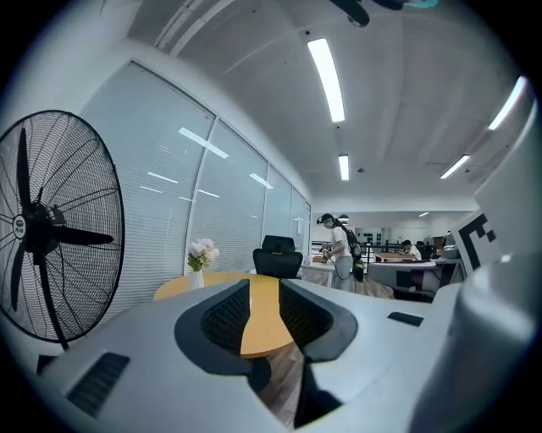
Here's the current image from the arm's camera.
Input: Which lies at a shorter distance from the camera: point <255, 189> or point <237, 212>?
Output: Point <237, 212> is closer to the camera.
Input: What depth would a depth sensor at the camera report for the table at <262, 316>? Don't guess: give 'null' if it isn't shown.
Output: About 52 centimeters from the camera.
